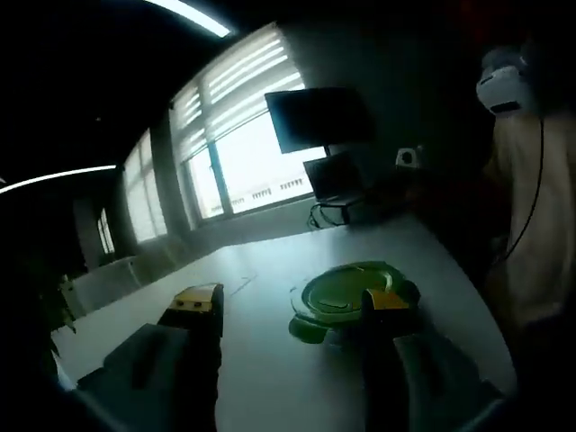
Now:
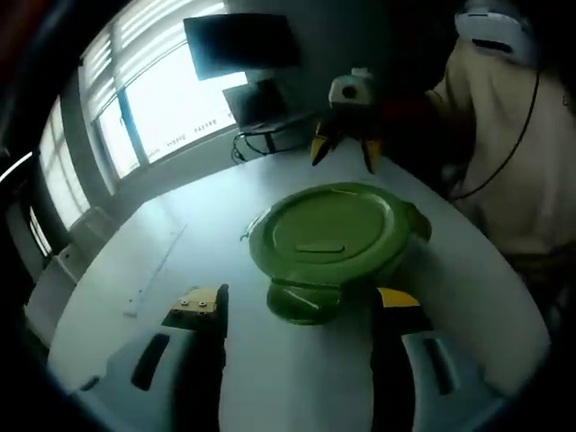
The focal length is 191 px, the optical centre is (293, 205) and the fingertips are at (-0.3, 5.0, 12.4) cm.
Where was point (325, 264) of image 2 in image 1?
[333, 313]
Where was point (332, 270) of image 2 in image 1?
[336, 316]
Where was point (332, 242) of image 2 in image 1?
[342, 301]
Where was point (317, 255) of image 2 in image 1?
[330, 307]
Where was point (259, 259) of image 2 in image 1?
[294, 304]
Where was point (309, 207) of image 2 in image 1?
[337, 277]
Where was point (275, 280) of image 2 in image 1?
[298, 315]
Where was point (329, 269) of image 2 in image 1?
[335, 315]
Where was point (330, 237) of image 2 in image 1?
[345, 298]
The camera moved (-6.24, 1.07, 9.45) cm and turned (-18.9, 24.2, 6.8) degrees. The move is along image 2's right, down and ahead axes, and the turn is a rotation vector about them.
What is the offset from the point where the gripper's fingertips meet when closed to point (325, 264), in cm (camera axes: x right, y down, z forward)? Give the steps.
Same point in image 1: (333, 313)
Lens distortion: too large to triangulate
Depth ≈ 14.4 cm
Right of the camera ≈ 2.5 cm
Down from the camera ≈ 4.6 cm
Offset = (right, down, depth) - fingertips = (2.5, 4.6, 14.4) - (-0.3, 5.0, 12.4) = (2.8, -0.4, 2.0) cm
Between the fingers? no
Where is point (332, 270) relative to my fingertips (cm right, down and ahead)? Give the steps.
Same point in image 1: (336, 316)
Lens distortion: too large to triangulate
Depth ≈ 13.3 cm
Right of the camera ≈ 2.9 cm
Down from the camera ≈ 4.8 cm
Offset = (right, down, depth) - fingertips = (2.9, 4.8, 13.3) - (-0.3, 5.0, 12.4) = (3.2, -0.2, 0.9) cm
Between the fingers? maybe
